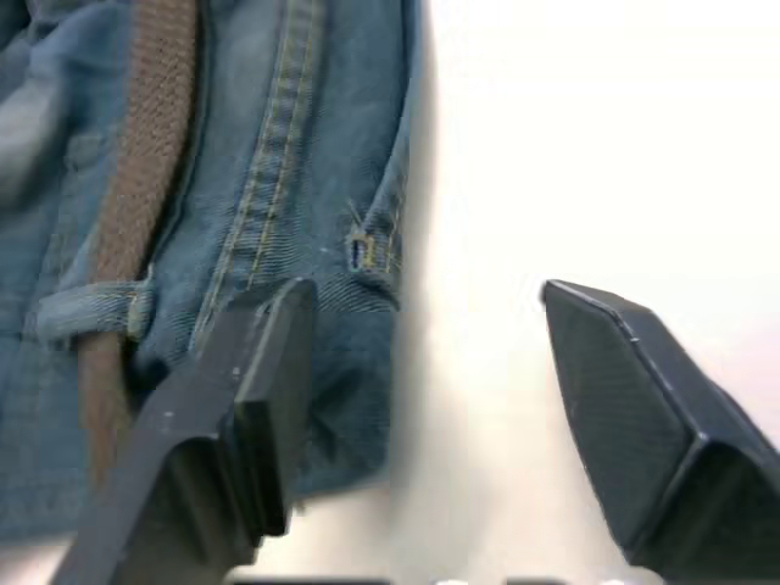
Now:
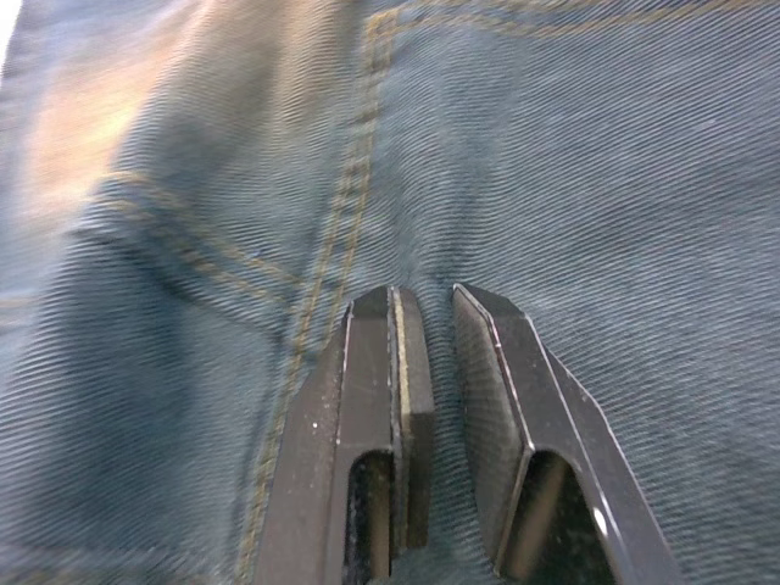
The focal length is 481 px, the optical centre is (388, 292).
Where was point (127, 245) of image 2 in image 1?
out of view
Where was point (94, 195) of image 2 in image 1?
out of view
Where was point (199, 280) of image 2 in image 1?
out of view
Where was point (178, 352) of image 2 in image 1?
out of view
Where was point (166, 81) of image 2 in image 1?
out of view
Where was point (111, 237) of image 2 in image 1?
out of view
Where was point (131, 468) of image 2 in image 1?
out of view
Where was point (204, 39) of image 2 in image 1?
out of view
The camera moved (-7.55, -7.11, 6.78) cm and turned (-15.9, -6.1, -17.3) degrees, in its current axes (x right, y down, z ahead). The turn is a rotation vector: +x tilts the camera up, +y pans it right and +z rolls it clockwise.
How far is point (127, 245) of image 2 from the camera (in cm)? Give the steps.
Same point in image 1: out of view, so can't triangulate
Estimated depth: about 9.8 cm
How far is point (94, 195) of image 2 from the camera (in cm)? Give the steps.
Same point in image 1: out of view, so can't triangulate
Estimated depth: about 9.9 cm
